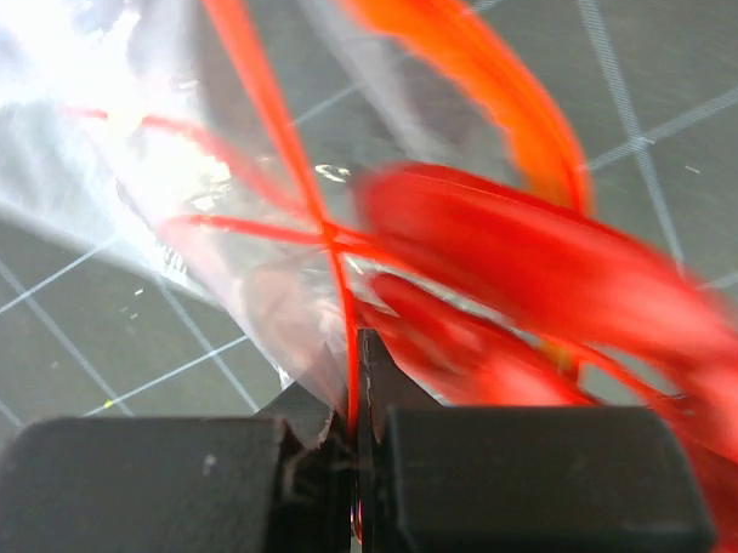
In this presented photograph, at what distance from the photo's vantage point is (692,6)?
0.801 ft

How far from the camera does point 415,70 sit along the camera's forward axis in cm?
28.1

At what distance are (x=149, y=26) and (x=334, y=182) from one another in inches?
5.85

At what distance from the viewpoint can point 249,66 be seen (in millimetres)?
294

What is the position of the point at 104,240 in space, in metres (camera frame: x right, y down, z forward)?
(-0.190, -0.026, 0.339)

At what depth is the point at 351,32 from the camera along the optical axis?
10.75 inches

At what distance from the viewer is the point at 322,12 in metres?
0.269

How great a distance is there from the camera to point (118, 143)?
12.56 inches

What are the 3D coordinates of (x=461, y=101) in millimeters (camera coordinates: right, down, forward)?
(56, -106, 286)

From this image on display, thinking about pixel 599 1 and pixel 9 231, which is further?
pixel 9 231

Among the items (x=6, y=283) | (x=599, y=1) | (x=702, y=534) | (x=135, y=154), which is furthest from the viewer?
(x=6, y=283)

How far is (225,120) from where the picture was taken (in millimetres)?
305

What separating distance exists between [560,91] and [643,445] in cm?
27.2

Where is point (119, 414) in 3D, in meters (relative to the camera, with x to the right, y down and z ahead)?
(-0.211, 0.116, 0.399)

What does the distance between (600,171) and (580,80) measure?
5.4cm

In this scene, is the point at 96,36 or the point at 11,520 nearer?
the point at 11,520

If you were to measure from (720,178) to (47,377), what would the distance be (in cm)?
50.5

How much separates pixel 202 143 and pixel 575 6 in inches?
9.16

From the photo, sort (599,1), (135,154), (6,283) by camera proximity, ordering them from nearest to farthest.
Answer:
(599,1), (135,154), (6,283)

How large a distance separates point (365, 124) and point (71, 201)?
0.225m

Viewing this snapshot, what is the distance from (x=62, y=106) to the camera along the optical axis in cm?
31.7

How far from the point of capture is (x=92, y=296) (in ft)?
1.160
